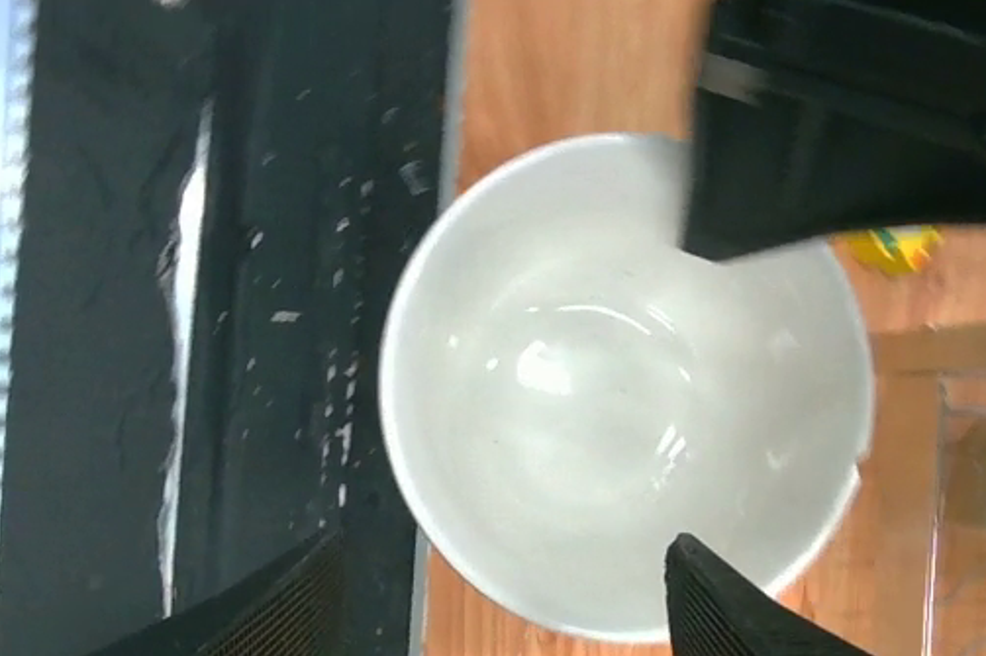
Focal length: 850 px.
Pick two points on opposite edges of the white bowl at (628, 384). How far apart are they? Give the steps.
True size ≈ 11.5 cm
Opposite edges: (416, 252), (826, 538)
Size in the image = sqrt((826 - 416)^2 + (538 - 252)^2) = 500 px
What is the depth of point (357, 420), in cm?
33.0
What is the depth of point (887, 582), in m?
0.436
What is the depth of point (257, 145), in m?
0.308
